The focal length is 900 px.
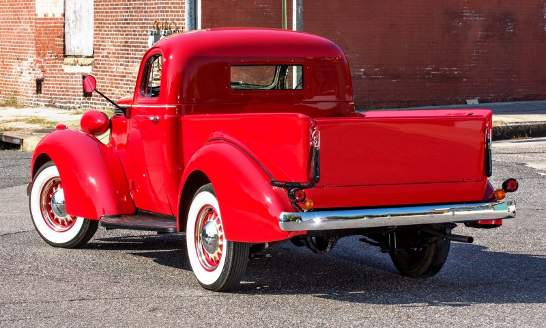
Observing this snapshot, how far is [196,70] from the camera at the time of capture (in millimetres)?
6738

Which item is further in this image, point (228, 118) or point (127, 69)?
point (127, 69)

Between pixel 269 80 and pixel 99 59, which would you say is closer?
pixel 269 80

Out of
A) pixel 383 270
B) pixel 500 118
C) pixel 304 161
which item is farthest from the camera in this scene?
pixel 500 118

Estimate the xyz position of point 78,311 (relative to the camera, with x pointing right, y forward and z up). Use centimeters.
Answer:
(-119, 548, -90)

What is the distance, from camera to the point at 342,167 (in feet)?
17.9

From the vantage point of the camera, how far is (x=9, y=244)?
7.54 m

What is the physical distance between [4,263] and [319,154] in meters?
2.87

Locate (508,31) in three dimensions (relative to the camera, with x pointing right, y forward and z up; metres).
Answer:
(5.06, 19.28, 2.85)

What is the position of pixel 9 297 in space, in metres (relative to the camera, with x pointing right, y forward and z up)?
(-1.71, 5.82, -0.86)

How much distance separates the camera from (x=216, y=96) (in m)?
6.79

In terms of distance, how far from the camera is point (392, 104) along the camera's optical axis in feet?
60.1

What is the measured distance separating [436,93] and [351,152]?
13.6 meters

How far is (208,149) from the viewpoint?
233 inches

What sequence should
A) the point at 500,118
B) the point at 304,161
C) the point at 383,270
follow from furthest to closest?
the point at 500,118
the point at 383,270
the point at 304,161

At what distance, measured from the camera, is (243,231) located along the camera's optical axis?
558cm

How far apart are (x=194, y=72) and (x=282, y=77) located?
2.44 feet

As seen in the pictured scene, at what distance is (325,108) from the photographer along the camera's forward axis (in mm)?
7176

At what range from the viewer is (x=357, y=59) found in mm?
17922

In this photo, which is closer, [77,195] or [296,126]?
[296,126]

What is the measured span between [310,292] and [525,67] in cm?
1479

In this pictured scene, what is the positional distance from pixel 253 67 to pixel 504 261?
2.47 metres

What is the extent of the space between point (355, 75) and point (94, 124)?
1100cm
